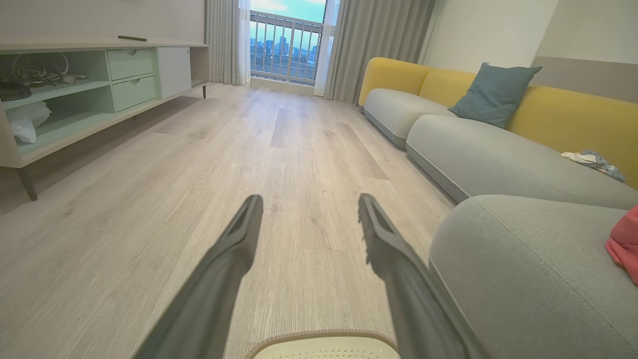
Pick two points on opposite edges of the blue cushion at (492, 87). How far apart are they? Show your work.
True size: about 38.2 cm
Edge pixels: (475, 77), (520, 103)
Size in pixels = sqrt((520 - 475)^2 + (103 - 77)^2) = 52 px
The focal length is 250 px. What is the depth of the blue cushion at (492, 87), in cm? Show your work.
Depth = focal length * true size / size in pixels = 250 * 38.2 / 52 = 183.7 cm
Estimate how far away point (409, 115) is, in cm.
188.2
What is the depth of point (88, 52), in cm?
105.8
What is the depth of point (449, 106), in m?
2.289
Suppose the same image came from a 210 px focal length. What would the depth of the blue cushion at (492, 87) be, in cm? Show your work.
Depth = focal length * true size / size in pixels = 210 * 38.2 / 52 = 154.3 cm
